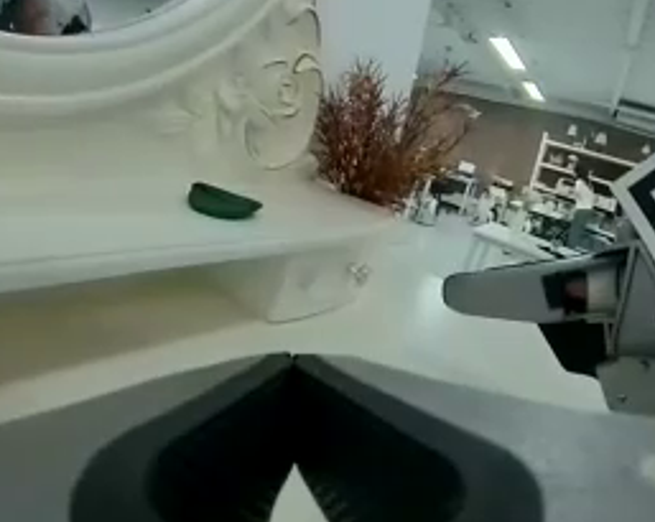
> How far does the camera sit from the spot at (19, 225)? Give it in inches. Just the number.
6.3
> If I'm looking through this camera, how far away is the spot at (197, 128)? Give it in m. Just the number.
0.298
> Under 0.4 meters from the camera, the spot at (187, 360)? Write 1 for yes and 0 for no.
1
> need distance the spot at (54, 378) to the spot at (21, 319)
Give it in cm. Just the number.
5.9
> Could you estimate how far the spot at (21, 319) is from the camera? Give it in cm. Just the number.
21.7
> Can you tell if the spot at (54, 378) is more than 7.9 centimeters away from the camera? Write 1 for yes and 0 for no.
1
